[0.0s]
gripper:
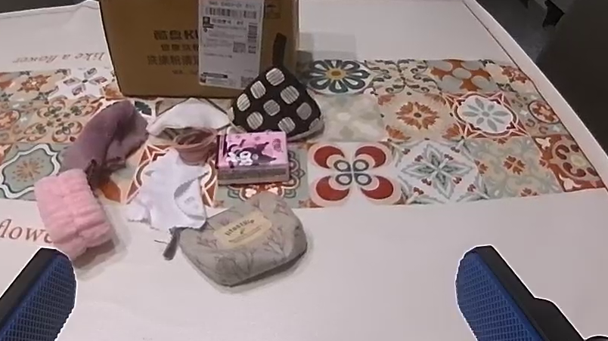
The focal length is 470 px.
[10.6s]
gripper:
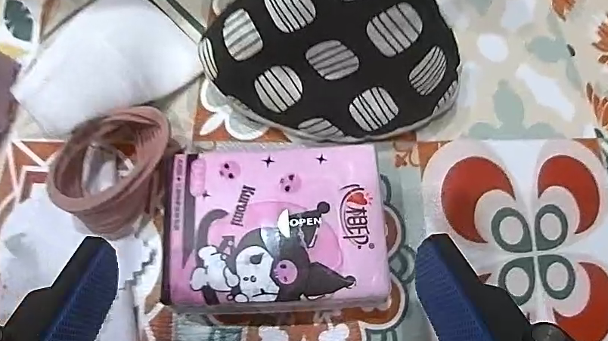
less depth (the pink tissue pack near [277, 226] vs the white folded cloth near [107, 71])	pink tissue pack
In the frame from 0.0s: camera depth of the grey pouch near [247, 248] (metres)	0.375
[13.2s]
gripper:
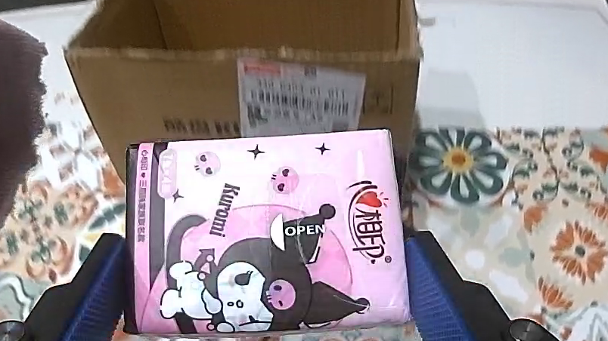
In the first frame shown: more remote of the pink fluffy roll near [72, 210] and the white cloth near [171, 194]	white cloth
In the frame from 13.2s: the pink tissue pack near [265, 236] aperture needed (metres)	0.070
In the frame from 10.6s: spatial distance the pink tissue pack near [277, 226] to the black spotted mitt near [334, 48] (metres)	0.060
